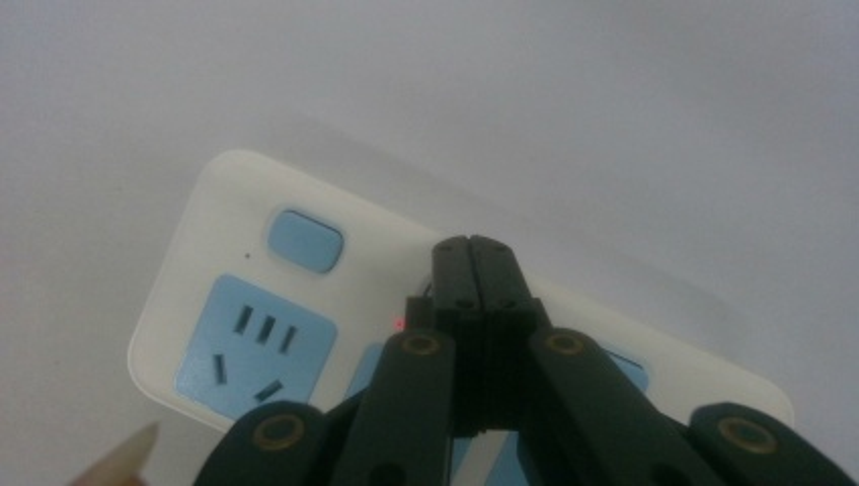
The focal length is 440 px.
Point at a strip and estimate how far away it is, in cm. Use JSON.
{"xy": [191, 294], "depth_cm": 11.3}
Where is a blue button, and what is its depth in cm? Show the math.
Position in the image: (304, 239)
Endpoints: (272, 224), (339, 258)
Span in pixels = √((339 - 272)² + (258 - 224)²) = 75 px
Real span ≈ 1.9 cm
Distance = focal length × real span / span in pixels = 440 × 1.9 / 75 = 11.1 cm
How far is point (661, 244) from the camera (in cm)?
14.0
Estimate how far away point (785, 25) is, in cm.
13.7
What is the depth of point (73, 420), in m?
0.144
